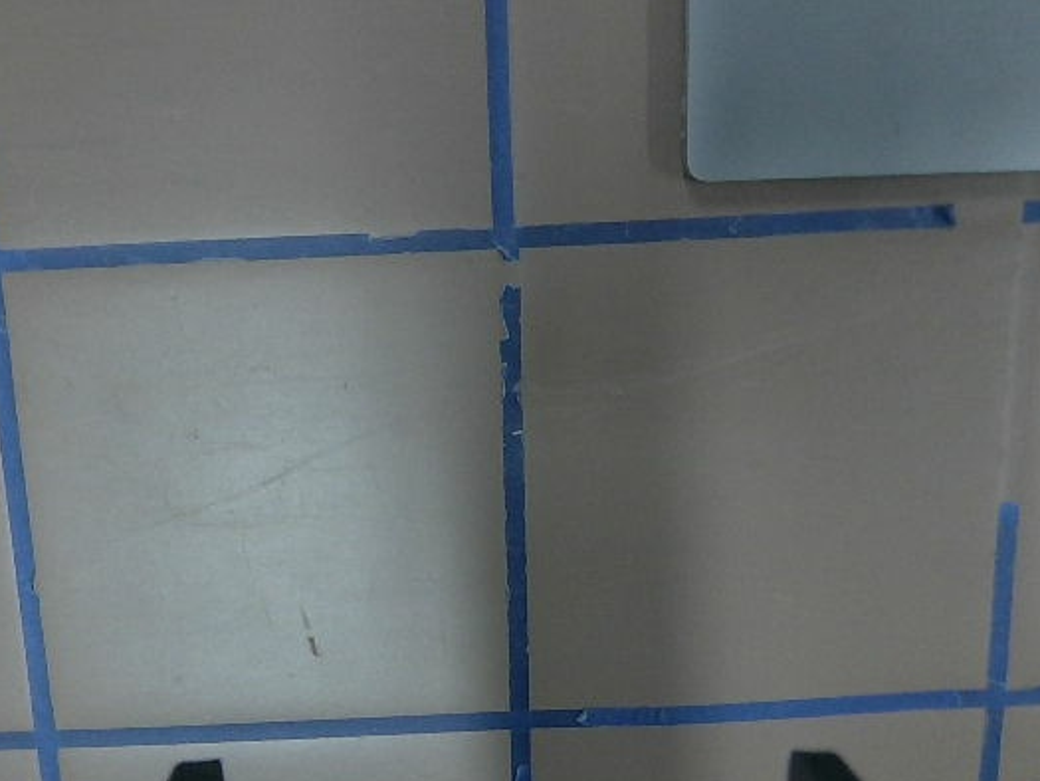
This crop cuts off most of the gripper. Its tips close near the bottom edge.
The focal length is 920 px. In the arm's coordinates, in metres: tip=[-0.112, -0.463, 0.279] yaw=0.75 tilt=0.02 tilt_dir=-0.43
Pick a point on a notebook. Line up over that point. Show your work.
Notebook: at (870, 64)
Going straight down, the gripper lands at: (454, 484)
Error right in the picture ≈ 0.187 m
Error up in the picture ≈ 0.188 m
Picture right, in the arm's axes = (cos(yaw), sin(yaw)) = (cos(0.75), sin(0.75)) = (0.732, 0.682)
Picture up, in the arm's axes = (-sin(yaw), cos(yaw)) = (-0.682, 0.732)
Move = error right * picture right + error up * picture up = 0.187 * (0.732, 0.682) + 0.188 * (-0.682, 0.732) = (0.009, 0.265) m
Goal = tip + move = (-0.112, -0.463) + (0.009, 0.265) = (-0.103, -0.198) m
Length of the move = sqrt(0.009^2 + 0.265^2) = 0.265 m
Lined up before the move (within 0.02 m)? 0.265 >= 0.02, so no
